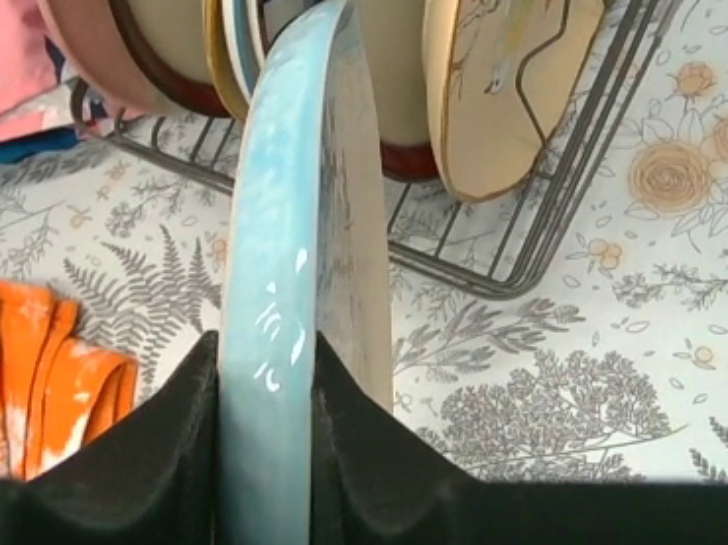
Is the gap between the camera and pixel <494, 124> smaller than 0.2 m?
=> No
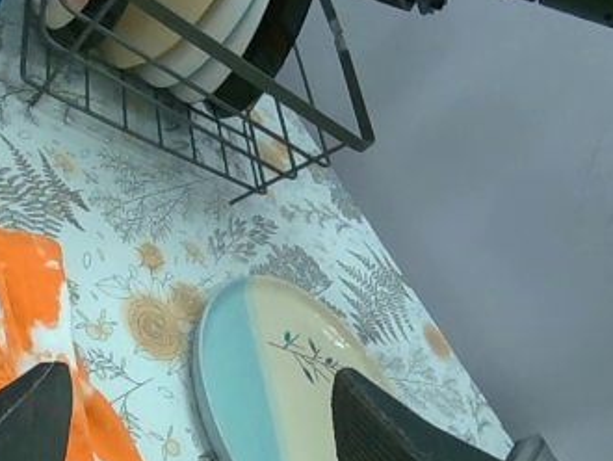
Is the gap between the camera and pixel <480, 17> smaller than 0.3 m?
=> No
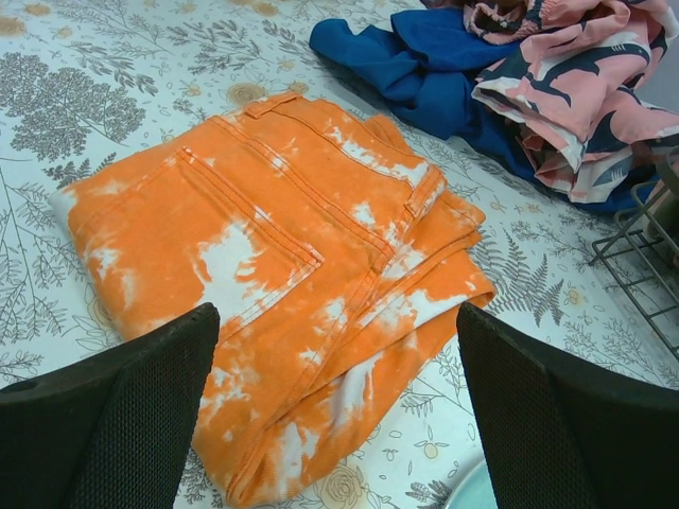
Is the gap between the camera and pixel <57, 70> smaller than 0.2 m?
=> No
